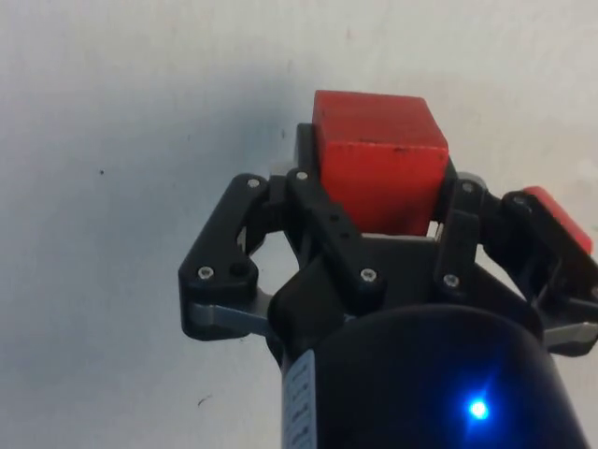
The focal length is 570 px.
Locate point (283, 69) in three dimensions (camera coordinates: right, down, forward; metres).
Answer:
(-0.010, -0.096, 0.330)

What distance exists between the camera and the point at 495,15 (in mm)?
329

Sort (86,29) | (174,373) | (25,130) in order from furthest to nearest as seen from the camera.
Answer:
1. (174,373)
2. (25,130)
3. (86,29)

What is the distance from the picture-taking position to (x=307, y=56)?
0.328m

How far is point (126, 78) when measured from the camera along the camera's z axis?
1.054 ft

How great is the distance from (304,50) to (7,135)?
17.8 centimetres

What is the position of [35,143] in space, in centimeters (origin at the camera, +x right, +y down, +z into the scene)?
(-15.5, -5.3, 33.6)

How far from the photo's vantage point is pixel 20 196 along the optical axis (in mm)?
354

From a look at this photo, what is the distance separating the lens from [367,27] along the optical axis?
32.3 cm

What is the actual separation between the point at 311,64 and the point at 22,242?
218mm

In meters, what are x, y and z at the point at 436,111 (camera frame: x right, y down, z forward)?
(0.085, -0.077, 0.359)

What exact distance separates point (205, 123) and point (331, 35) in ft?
0.296

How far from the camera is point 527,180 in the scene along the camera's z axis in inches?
15.66

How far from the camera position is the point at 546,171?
0.396m

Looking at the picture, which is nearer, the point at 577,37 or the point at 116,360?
the point at 577,37

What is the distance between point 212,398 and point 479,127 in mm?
304

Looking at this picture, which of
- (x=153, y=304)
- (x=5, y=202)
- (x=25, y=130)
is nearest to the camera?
(x=25, y=130)

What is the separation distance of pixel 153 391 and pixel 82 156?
21.4cm

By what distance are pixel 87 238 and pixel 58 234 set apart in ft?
0.058

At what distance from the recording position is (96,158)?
34.6cm

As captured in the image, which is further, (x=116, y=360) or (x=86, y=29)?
(x=116, y=360)

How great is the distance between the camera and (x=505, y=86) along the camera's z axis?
0.355m
